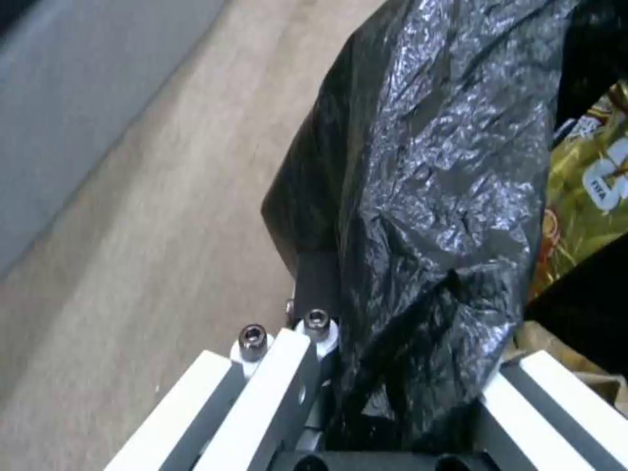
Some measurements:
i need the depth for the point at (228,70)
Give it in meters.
Close to 0.573 meters.

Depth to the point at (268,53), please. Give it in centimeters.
The depth is 60.4 centimeters.

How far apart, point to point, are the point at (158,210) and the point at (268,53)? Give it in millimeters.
Approximately 306 millimeters.

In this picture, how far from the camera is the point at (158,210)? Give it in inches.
About 18.0 inches.

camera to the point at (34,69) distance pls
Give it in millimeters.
Close to 325 millimeters.

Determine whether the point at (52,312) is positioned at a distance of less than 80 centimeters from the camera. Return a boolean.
true

